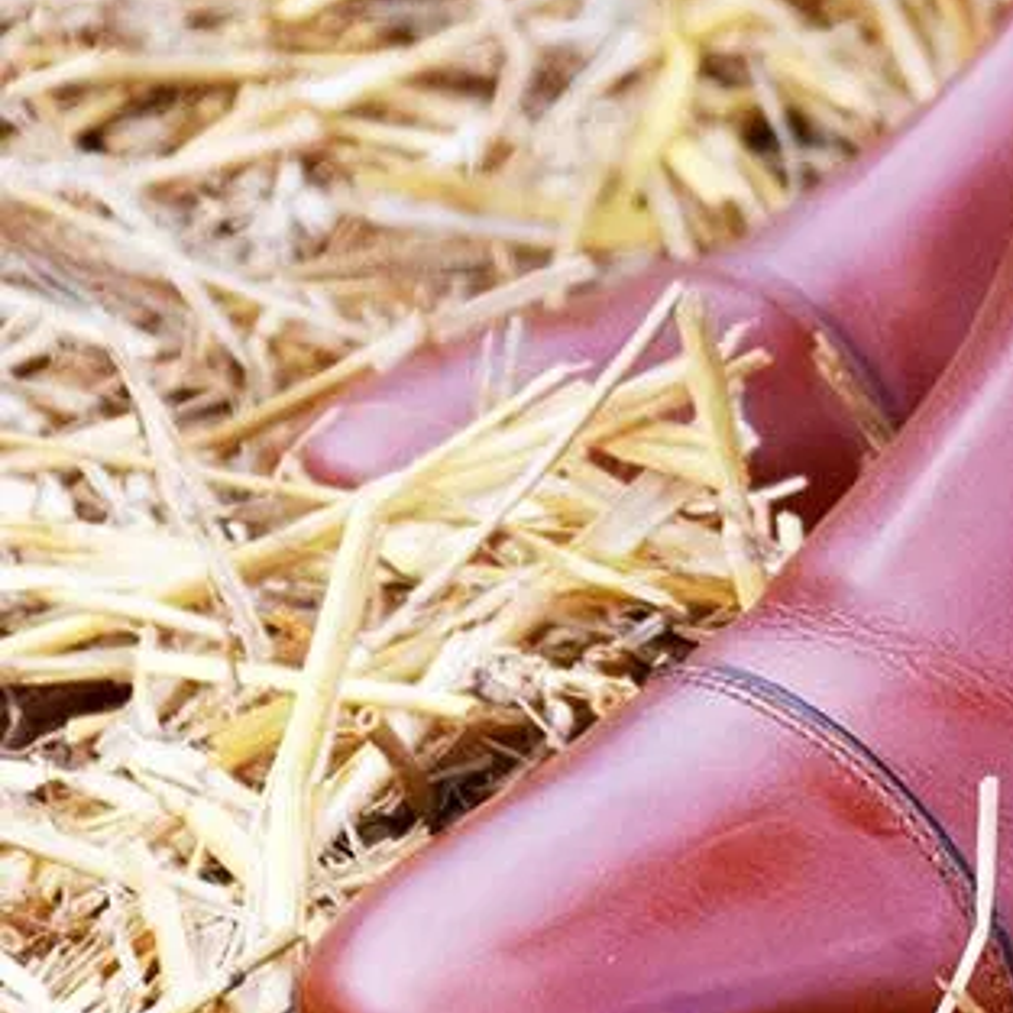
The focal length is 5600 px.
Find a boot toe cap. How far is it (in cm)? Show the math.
Position in the image: (652, 920)
Edge pixels: (296, 1004), (956, 856)
Apparent span = √((956 − 296)² + (1004 − 856)²) = 676 px
True span ≈ 9.4 cm
Depth = focal length × true span / apparent span = 5600 × 9.4 / 676 = 77.9 cm
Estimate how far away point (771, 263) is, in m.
0.975
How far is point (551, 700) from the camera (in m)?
0.865
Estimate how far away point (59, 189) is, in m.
1.072
